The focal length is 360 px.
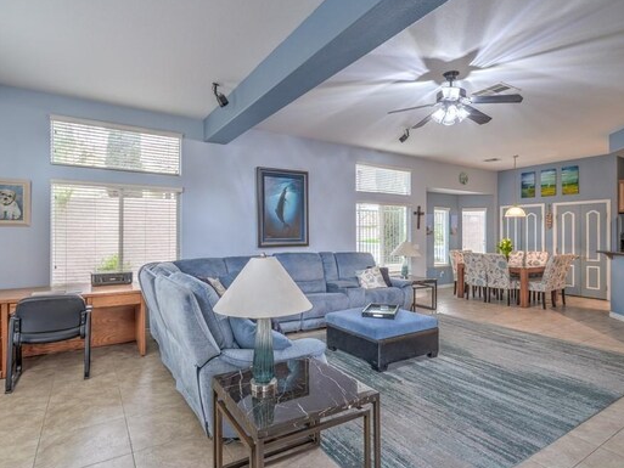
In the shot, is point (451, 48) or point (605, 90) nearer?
point (451, 48)

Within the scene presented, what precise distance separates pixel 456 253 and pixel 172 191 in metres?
5.71

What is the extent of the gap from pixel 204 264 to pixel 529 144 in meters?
5.75

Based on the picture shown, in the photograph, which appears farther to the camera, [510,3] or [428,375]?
[428,375]

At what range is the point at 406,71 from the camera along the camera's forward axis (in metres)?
3.42

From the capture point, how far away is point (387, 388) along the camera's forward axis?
3104 mm

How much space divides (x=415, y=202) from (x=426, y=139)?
1777 millimetres

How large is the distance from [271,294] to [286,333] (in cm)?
329

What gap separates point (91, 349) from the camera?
4.11m

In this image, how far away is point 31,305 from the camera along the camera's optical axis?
9.91 feet

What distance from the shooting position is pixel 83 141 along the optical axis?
13.9 ft

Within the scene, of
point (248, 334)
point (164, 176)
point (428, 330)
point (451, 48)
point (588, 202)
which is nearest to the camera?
point (248, 334)

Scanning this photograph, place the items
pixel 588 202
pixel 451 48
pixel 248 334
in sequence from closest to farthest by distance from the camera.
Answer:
1. pixel 248 334
2. pixel 451 48
3. pixel 588 202

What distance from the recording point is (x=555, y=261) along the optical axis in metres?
6.33

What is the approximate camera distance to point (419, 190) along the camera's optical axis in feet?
24.8

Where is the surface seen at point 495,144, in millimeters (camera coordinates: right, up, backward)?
(3175, 1557, -6289)

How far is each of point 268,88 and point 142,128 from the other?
2243 mm

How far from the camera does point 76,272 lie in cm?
420

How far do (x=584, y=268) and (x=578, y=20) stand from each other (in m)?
6.68

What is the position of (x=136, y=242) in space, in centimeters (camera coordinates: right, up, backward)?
(-221, -11, -456)

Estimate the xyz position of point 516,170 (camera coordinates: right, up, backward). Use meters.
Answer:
(4.91, 1.52, -8.76)

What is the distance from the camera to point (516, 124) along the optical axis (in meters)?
5.17

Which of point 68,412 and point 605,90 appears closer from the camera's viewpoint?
point 68,412
